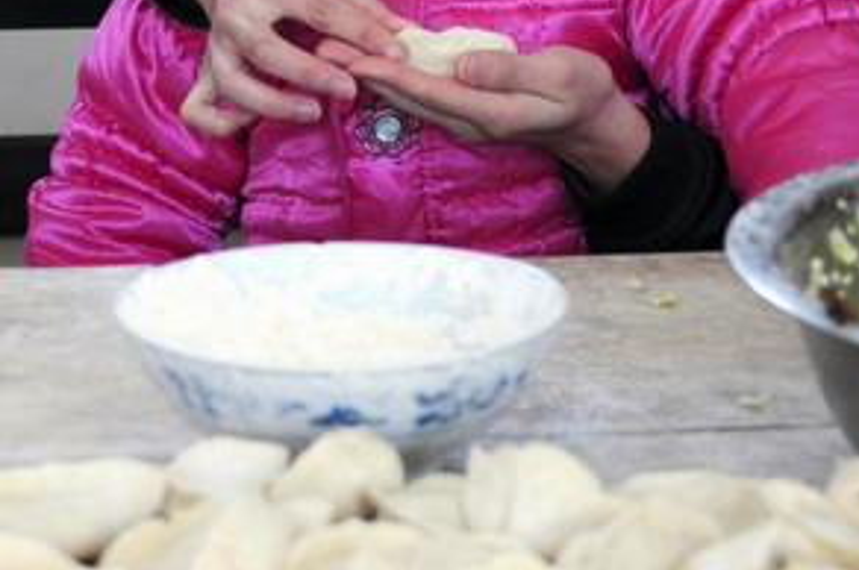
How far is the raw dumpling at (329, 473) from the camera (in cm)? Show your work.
Edge pixels: (273, 482), (404, 481)
Actual span: about 5.4 cm
Span in pixels = sqrt((404 - 273)^2 + (482 - 481)^2) = 131 px
Focal length: about 1940 px
Distance = focal length * actual span / span in pixels = 1940 * 5.4 / 131 = 80.0 cm
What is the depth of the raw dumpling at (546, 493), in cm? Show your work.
Edge pixels: (461, 497), (609, 497)
Actual span: about 6.0 cm
Span in pixels = 609 - 461 = 148 px
Distance = focal length * actual span / span in pixels = 1940 * 6.0 / 148 = 78.6 cm
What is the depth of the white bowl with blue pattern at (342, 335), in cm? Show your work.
Edge pixels: (117, 306), (553, 343)
Actual span: about 21.0 cm
Span in pixels = sqrt((553 - 117)^2 + (343 - 306)^2) = 438 px
Distance = focal length * actual span / span in pixels = 1940 * 21.0 / 438 = 93.0 cm
